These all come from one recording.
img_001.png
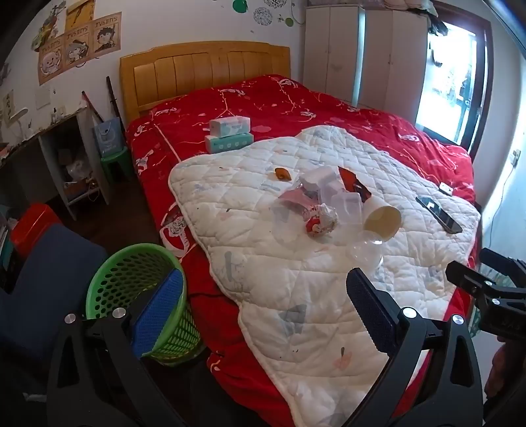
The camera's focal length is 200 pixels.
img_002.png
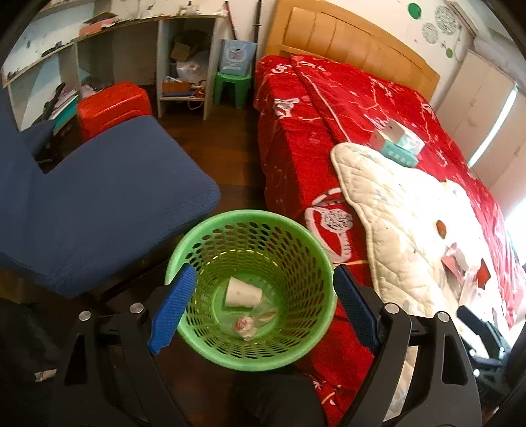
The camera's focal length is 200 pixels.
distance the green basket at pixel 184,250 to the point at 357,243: 0.30 m
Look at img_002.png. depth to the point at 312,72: 0.90 m
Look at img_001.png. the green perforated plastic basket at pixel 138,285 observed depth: 0.46 m
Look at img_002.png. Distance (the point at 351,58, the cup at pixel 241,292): 1.78 m
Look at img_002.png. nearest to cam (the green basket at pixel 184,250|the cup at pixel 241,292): The green basket
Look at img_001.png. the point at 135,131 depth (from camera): 1.09 m
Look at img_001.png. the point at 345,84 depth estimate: 1.80 m
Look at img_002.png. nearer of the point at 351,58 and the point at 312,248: The point at 312,248
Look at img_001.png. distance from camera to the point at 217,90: 1.36 m
